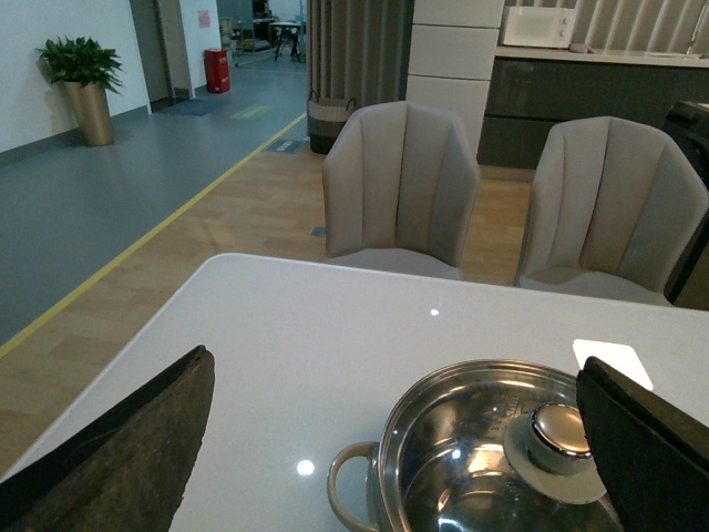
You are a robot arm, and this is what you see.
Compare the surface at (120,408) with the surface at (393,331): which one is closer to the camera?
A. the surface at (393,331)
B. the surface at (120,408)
B.

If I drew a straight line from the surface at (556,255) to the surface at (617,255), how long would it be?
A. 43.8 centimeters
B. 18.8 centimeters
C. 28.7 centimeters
B.

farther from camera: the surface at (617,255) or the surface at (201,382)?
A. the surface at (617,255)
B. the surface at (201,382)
A.

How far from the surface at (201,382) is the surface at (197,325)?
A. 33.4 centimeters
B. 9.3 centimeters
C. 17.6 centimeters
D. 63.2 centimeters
D.

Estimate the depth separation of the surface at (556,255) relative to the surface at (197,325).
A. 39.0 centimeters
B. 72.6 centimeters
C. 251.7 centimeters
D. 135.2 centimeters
B.

